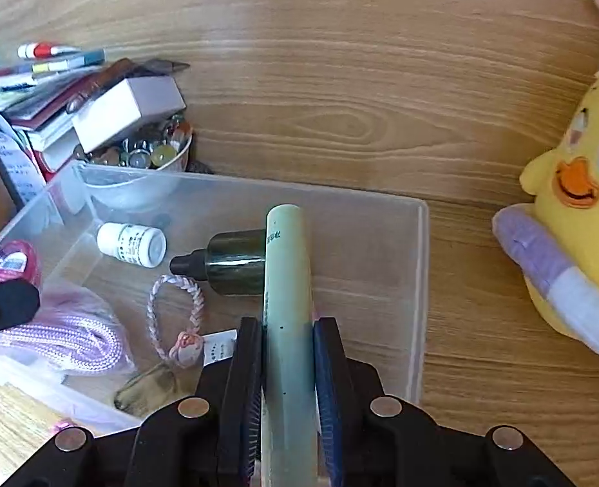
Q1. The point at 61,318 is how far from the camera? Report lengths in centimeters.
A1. Approx. 18.5 centimeters.

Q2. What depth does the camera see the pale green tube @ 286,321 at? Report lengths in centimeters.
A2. Approx. 11.9 centimeters.

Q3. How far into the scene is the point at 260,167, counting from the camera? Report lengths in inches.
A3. Approx. 14.4 inches.

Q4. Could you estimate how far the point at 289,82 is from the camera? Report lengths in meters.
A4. Approx. 0.305 meters.

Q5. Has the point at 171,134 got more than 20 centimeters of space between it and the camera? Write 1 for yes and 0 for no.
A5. 1

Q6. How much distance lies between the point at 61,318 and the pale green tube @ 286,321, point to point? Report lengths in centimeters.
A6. Approx. 14.1 centimeters.

